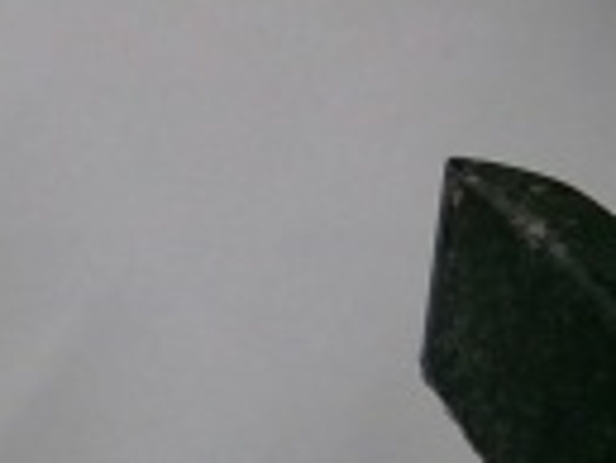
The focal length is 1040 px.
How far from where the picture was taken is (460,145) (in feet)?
0.793

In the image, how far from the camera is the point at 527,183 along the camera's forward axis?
106 millimetres

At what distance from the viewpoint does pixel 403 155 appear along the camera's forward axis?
23.3cm

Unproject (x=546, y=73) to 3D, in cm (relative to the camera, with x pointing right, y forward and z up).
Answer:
(5.5, 26.4, 3.8)

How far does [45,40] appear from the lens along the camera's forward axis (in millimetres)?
207

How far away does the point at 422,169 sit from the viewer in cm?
23.4

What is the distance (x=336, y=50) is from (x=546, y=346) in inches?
6.13

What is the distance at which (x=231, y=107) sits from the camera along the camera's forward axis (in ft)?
0.720

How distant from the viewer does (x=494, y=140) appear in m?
0.247

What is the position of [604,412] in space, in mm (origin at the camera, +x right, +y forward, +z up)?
(21, 84, -14)

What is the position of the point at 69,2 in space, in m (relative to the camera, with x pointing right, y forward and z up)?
(-0.050, 0.214, 0.049)

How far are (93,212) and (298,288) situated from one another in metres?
0.043

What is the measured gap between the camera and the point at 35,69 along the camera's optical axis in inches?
7.98

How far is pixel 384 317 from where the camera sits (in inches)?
8.33
